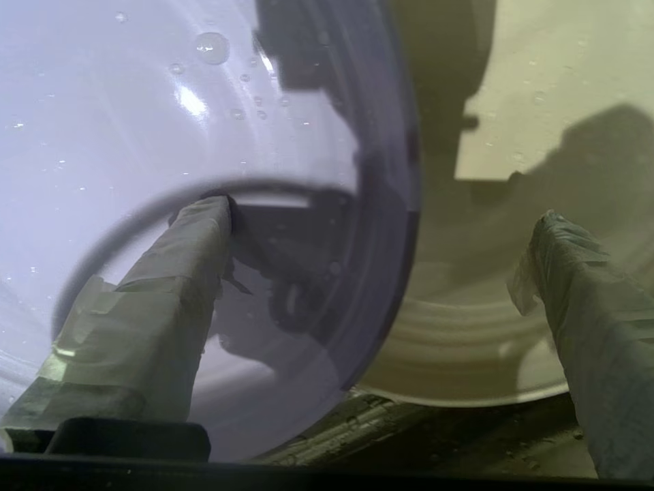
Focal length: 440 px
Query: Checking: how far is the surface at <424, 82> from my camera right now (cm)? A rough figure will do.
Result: 15
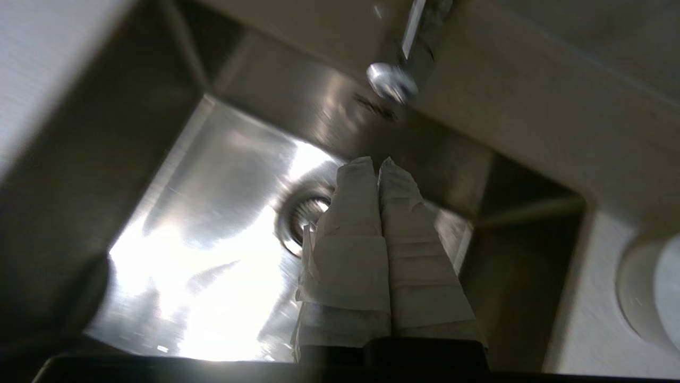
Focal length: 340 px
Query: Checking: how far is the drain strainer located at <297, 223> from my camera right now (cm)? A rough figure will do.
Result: 53
